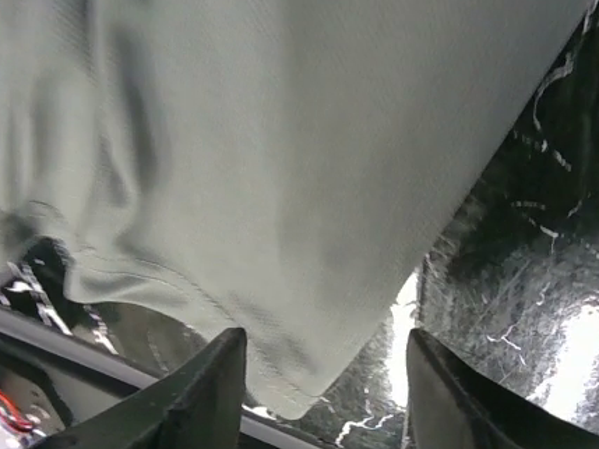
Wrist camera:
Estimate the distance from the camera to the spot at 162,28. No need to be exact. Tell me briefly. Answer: About 6 inches.
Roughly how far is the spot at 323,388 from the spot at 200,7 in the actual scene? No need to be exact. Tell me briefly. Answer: Looks like 5 inches.
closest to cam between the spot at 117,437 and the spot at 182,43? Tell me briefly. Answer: The closer one is the spot at 117,437.
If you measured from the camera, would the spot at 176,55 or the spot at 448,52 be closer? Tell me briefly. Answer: That would be the spot at 448,52.
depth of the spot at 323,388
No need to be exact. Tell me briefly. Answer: I'd estimate 8 inches.
